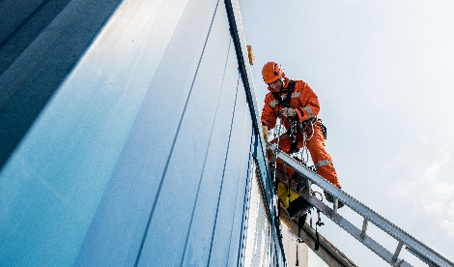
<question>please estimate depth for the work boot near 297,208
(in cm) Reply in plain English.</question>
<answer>Roughly 344.0 centimetres.</answer>
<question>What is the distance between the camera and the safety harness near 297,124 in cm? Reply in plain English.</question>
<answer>The depth is 358.1 centimetres.</answer>
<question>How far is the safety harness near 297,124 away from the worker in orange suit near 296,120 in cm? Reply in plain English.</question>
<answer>approx 4.7 centimetres</answer>
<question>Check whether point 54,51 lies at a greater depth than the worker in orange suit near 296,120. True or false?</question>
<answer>False.</answer>
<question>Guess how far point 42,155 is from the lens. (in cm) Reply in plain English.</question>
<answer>Estimated at 86.8 centimetres.</answer>
